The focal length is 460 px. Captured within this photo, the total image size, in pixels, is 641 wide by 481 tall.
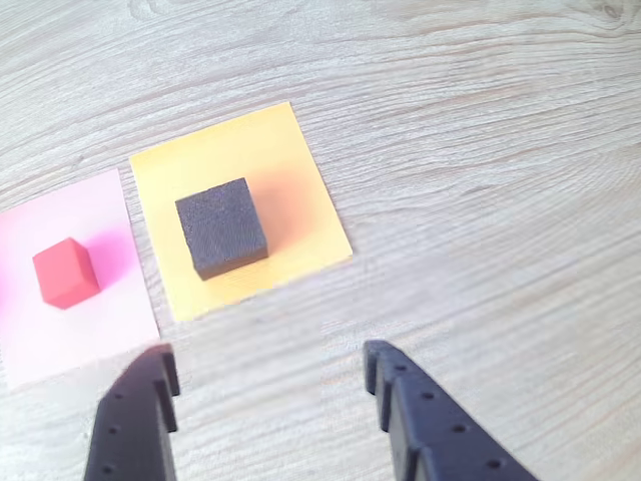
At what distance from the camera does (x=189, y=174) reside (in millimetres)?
343

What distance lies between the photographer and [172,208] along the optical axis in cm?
33.4

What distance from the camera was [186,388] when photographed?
29.5cm

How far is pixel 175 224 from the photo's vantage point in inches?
13.01

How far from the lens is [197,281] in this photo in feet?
1.039

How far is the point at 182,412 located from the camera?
289 millimetres

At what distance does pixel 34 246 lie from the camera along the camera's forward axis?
0.321 meters

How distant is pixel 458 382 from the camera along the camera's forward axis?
0.983 feet
